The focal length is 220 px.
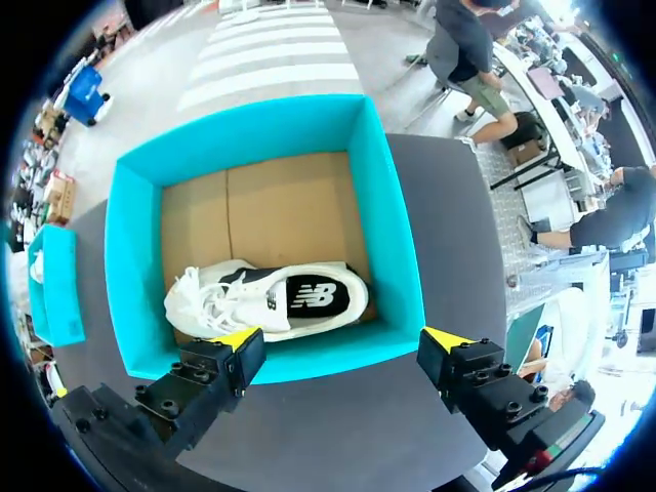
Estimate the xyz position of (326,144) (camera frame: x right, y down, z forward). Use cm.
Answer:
(-2.6, -17.3, 31.5)

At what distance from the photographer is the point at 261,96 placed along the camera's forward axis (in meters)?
1.171

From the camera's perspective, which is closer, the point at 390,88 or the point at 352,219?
the point at 352,219

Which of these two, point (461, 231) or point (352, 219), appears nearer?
point (352, 219)

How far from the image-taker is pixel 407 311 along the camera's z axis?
222 mm

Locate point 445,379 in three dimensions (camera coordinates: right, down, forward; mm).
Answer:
(45, 56, 75)

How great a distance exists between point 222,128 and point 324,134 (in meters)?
0.149

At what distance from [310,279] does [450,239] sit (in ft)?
0.894

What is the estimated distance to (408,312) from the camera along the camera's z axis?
21.9 centimetres

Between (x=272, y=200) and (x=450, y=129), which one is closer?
(x=272, y=200)

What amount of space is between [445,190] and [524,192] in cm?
179.8

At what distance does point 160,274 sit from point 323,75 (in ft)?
5.737

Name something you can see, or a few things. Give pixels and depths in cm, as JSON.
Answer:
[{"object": "white shoe", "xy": [277, 300], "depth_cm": 21.2}]

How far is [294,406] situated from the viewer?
294mm

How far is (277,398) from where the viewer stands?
0.292 metres

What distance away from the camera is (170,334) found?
0.261m

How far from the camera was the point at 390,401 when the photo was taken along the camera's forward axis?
31.9 centimetres

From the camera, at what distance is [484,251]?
385mm
